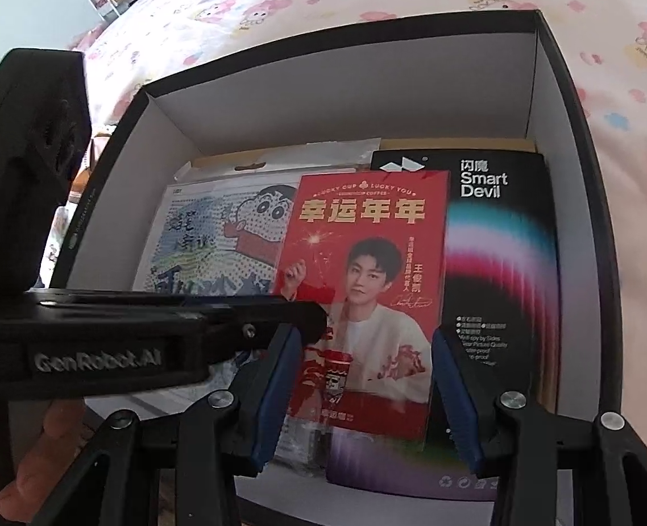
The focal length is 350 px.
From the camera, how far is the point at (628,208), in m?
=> around 0.149 m
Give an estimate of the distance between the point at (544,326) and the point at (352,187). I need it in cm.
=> around 12.4 cm
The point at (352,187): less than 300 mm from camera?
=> yes
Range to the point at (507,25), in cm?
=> around 13.3 cm
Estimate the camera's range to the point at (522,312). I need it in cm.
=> around 13.9 cm
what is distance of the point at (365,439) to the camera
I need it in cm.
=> around 14.6 cm
